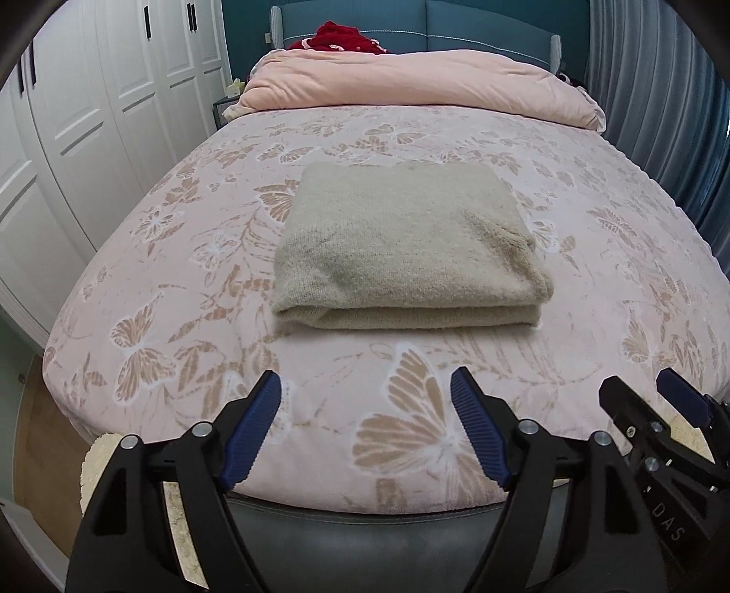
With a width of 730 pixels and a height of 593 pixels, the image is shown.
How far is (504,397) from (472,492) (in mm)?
85

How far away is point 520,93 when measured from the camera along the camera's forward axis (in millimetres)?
852

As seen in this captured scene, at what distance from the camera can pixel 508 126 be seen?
73.2cm

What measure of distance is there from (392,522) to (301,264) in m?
0.231

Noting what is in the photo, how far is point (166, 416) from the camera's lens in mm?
191

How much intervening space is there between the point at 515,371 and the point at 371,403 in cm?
12.9

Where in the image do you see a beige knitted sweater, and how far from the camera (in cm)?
[402, 246], 23.2 cm

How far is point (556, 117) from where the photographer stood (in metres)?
0.904

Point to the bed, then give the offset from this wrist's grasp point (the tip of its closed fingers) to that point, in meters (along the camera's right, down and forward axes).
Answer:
[182, 273], offset (-0.230, -0.064, 0.171)

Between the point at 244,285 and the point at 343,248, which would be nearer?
the point at 343,248

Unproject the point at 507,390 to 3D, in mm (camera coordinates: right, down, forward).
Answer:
(121, 80, 207)

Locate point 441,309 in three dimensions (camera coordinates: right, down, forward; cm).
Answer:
(6.5, 1.1, 23.3)

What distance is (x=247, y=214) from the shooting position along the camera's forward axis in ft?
1.239

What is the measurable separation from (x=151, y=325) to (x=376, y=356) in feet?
0.832

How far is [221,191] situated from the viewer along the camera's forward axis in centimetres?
43.2

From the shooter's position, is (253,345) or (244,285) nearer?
(253,345)

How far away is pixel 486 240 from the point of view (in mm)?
242

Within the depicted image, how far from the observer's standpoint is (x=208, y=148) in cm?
60.4

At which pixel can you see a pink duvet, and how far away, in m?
(410,82), 0.771 m

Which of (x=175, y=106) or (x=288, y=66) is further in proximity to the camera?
(x=175, y=106)
